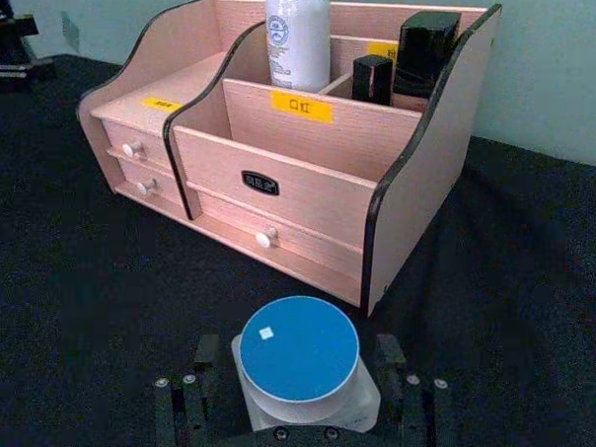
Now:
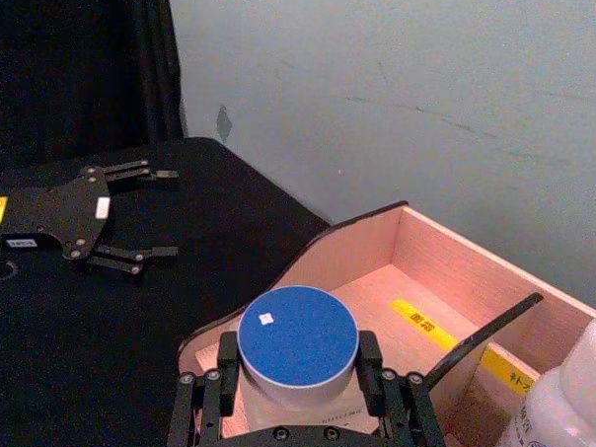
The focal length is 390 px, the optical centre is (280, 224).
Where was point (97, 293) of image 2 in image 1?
out of view
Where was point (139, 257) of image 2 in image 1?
[22, 67]
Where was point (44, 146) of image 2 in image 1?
out of view
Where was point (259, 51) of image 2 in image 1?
out of view
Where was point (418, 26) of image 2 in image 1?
out of view
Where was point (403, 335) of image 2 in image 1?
hidden
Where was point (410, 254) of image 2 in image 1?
[231, 33]
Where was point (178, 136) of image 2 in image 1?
hidden
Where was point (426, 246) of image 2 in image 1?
[237, 19]
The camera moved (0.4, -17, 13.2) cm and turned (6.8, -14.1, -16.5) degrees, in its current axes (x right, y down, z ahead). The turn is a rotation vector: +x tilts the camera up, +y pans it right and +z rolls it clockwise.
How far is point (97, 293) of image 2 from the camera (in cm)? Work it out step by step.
Same point in image 1: out of view, so can't triangulate
Depth ≈ 40.9 cm
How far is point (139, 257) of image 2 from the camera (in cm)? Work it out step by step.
Same point in image 1: (22, 67)
Lens distortion: small
Without the rotation = (22, 67) rotated by (-6.8, 14.1, 16.5) degrees = (189, 87)
Parallax in y = 87 − 257 = -170 px
Pixels from centre = 87 − 224 = -137 px
Depth = (focal length × move down − pixels from centre × move ahead) / parallax = (390 × (-17) − (-137) × 13.2) / (-170) = (-6630 − (-1808.4)) / (-170) = -4821.6 / (-170) = 28.4 cm
